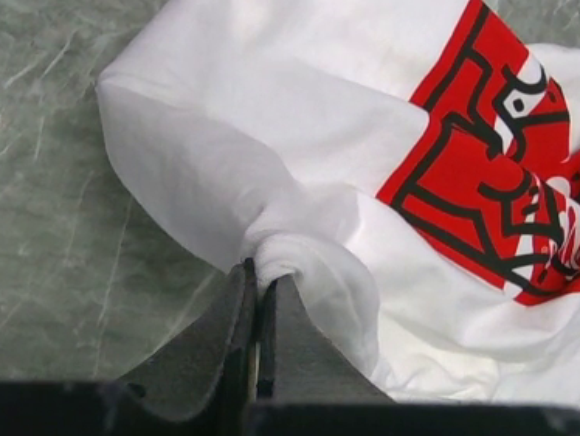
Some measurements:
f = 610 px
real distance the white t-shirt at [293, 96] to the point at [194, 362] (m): 0.24
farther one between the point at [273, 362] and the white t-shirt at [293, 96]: white t-shirt at [293, 96]
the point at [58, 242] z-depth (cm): 27
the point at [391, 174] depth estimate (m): 0.34
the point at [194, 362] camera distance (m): 0.09
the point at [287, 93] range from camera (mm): 309
